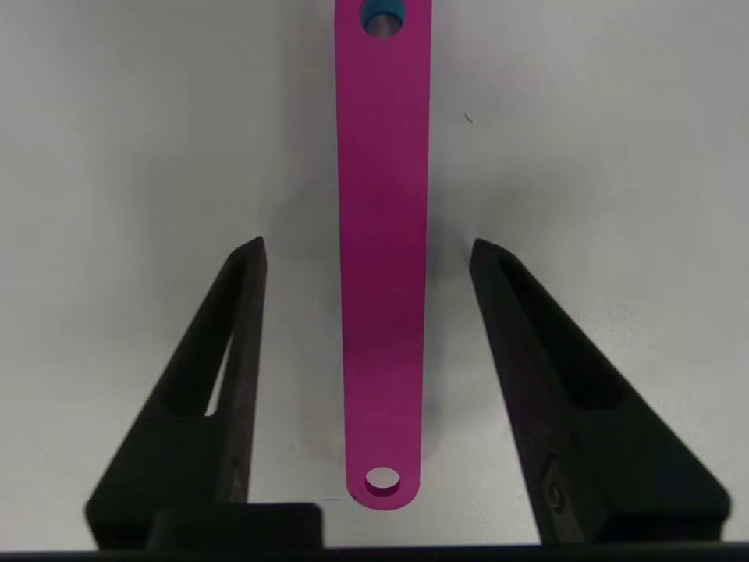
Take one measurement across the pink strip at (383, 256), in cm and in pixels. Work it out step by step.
True size ≈ 11.5 cm
Opposite edges: (383, 40), (383, 509)
Size in the image = 509 - 40 = 469 px
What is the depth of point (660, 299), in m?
0.128
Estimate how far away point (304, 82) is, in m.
0.123
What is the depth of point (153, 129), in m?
0.130
